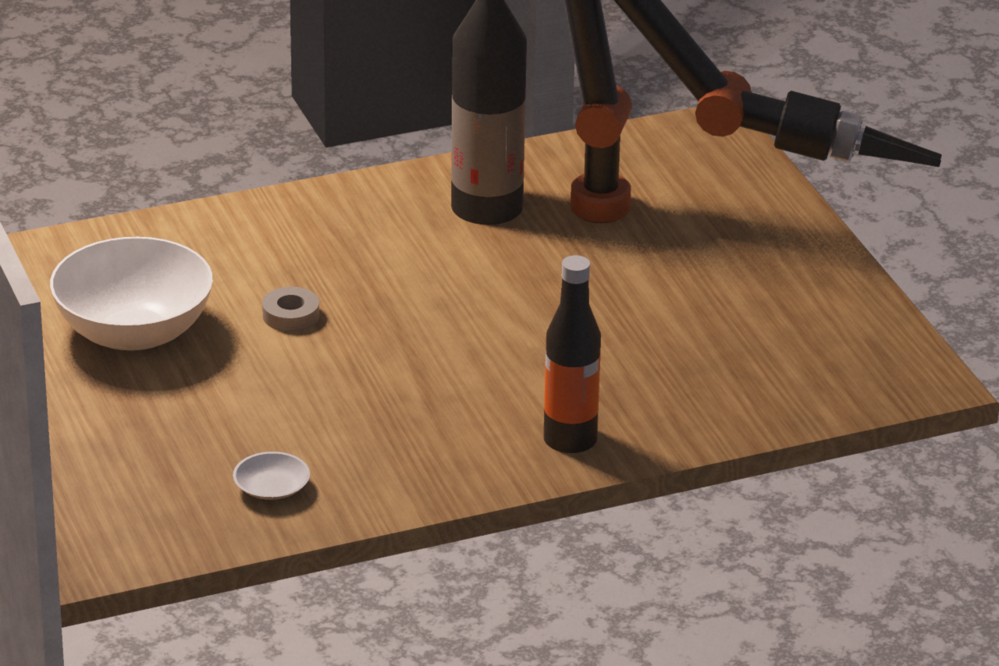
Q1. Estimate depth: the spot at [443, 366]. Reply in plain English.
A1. I'd say 4.20 meters.

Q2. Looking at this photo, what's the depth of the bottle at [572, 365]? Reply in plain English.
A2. The camera is 3.99 meters from the bottle at [572, 365].

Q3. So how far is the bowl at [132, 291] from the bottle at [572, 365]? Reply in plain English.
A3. I'd say 0.59 meters.

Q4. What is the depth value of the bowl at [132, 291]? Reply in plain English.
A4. The bowl at [132, 291] sits about 4.29 meters away.

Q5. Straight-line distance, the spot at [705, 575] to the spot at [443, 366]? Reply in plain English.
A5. Around 1.29 meters.

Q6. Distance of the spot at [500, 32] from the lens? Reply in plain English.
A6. Somewhere near 4.32 meters.

